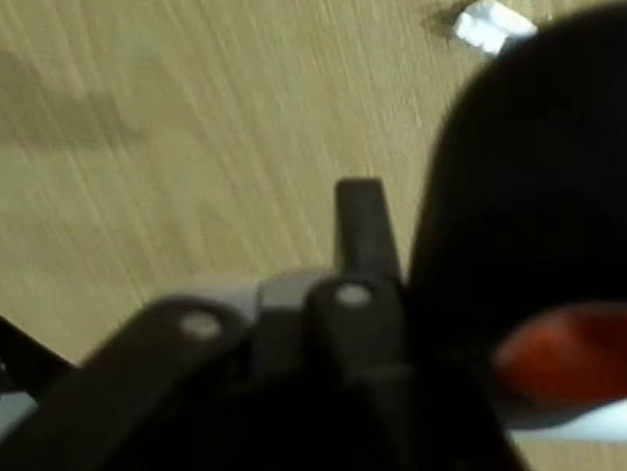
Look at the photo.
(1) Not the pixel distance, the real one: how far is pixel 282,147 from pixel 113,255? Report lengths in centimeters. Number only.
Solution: 13
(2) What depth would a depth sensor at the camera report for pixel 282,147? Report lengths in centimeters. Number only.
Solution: 51
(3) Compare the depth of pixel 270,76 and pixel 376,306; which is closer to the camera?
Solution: pixel 376,306
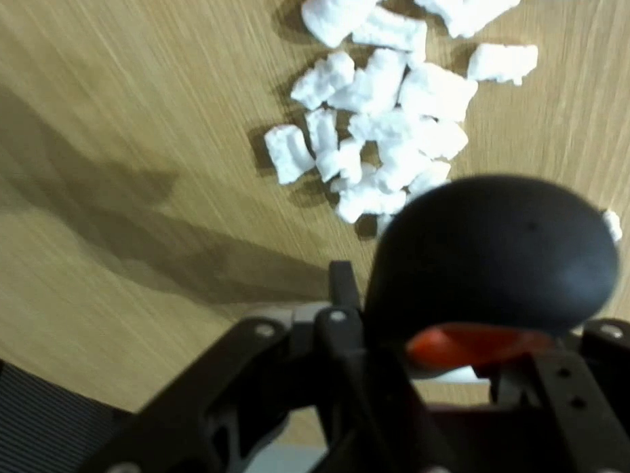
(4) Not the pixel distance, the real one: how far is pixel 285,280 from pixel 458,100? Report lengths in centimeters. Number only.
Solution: 16
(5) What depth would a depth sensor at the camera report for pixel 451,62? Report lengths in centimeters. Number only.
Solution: 22
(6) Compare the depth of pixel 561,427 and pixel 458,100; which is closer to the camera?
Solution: pixel 561,427
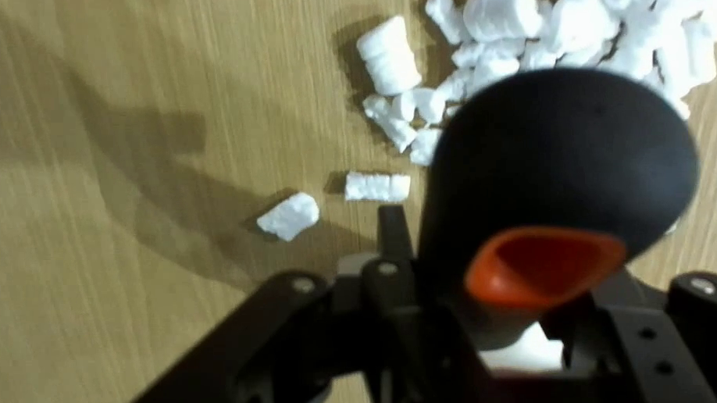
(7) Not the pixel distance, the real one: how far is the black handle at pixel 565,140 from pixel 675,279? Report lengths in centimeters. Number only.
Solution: 7
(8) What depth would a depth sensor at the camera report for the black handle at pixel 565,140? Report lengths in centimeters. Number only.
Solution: 8
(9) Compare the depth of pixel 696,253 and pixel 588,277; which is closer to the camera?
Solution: pixel 588,277
